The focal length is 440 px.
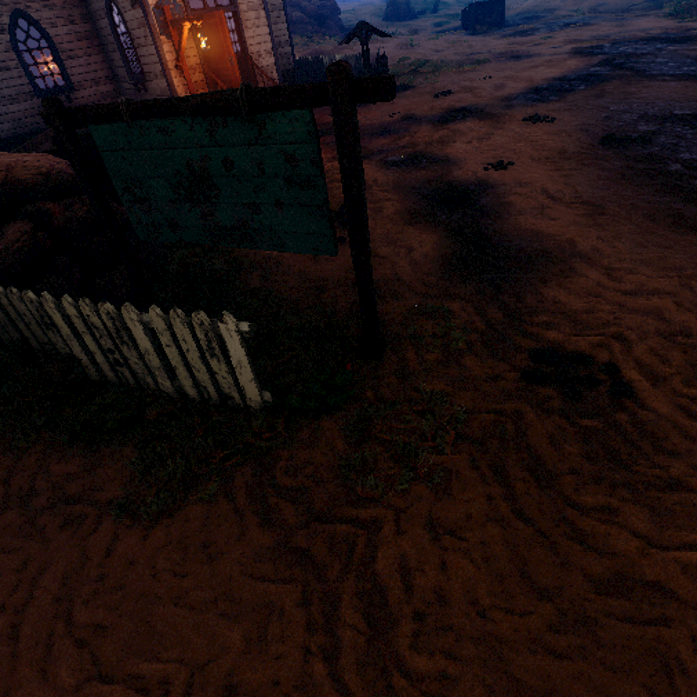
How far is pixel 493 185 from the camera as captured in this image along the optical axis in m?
7.28

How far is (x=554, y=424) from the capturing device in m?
3.27

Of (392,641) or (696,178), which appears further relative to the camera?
(696,178)

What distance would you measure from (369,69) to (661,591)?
58.7 ft

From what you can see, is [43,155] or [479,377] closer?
[479,377]

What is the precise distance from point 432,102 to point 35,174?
39.3ft

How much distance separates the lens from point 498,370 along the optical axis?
3783mm

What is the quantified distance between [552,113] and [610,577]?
11.3 meters

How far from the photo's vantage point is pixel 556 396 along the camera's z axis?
3481 millimetres

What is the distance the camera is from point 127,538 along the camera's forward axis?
9.90ft

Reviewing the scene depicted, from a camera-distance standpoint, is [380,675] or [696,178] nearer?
[380,675]

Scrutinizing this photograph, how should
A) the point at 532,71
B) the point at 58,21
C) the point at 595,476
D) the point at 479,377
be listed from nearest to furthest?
the point at 595,476
the point at 479,377
the point at 58,21
the point at 532,71

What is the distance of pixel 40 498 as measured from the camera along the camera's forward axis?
11.2 feet

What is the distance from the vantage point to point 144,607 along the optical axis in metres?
2.67

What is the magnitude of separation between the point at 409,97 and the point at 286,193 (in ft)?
46.0

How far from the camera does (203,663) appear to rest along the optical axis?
2379 mm

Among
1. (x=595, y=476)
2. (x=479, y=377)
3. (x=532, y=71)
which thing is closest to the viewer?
(x=595, y=476)

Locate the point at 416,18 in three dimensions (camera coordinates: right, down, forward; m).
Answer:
(7.53, -36.52, 48.26)

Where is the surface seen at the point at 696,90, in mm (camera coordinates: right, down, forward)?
(8377, -6217, 10486)

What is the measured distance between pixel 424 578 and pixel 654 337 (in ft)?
9.80

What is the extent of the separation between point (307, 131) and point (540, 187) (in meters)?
5.19

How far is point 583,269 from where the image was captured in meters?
4.88

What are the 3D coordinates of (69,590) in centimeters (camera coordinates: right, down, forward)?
(-176, 152, 283)
